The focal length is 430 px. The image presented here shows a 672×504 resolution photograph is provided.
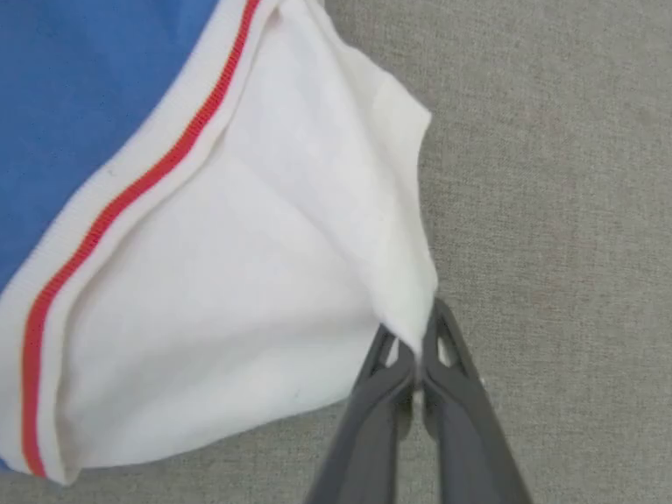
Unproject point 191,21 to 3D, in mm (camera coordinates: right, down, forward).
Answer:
(-41, -67, 134)

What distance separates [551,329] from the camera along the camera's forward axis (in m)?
0.159

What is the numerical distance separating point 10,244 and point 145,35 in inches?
2.71

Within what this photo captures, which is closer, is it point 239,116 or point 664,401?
point 239,116

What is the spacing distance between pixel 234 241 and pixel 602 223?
14.8cm

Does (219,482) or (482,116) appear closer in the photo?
(219,482)

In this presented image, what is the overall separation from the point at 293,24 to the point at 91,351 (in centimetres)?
10.5

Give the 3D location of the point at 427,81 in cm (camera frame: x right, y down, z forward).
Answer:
(3.5, -6.7, 16.6)

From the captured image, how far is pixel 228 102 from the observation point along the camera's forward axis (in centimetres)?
13.4

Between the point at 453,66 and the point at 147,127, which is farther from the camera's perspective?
the point at 453,66

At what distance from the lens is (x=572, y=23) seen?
0.611 ft

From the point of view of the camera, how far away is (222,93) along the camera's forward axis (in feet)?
0.438

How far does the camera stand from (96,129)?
13.7 centimetres

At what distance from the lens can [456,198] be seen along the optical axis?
16.0 centimetres

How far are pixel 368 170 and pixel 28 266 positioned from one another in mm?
93

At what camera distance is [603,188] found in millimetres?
173

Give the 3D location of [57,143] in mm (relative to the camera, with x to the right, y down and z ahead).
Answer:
(-78, -31, 136)

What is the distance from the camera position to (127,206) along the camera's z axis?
0.135m

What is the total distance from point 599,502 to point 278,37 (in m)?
0.206

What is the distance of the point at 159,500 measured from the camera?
0.457ft

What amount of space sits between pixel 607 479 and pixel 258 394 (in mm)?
143
